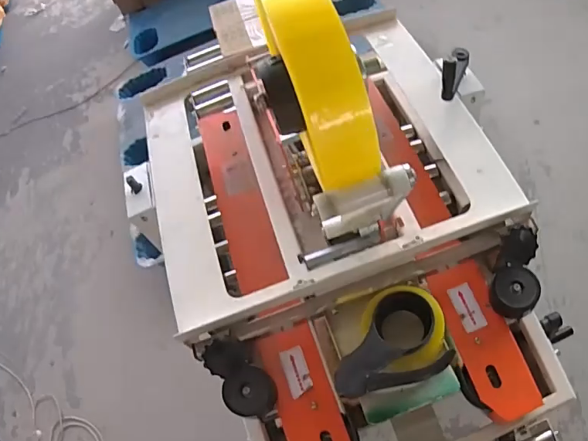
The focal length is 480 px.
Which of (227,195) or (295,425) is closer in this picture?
(295,425)

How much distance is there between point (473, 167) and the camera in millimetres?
668

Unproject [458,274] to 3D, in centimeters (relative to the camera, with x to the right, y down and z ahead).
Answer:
(24.6, 7.8, 68.2)

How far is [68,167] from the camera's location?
1.874 m

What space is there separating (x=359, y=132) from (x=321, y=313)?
0.373 metres

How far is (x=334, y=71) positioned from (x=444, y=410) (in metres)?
1.114

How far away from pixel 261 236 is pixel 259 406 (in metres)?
0.293

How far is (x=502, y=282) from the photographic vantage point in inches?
25.82

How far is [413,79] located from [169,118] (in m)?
0.436

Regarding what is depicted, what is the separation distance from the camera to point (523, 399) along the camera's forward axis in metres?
0.581

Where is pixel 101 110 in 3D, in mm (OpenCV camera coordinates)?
(-888, -522, 2027)

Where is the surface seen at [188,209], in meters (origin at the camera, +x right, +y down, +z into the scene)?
(-0.160, -0.019, 0.711)

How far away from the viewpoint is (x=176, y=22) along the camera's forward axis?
2.140 metres

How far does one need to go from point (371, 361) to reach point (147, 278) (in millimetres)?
1093

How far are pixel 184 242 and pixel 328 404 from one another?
0.315 m

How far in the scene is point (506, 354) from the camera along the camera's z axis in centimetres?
62.2

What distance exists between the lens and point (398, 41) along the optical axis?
844mm

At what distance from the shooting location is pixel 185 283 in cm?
67.0

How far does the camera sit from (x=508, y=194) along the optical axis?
640mm
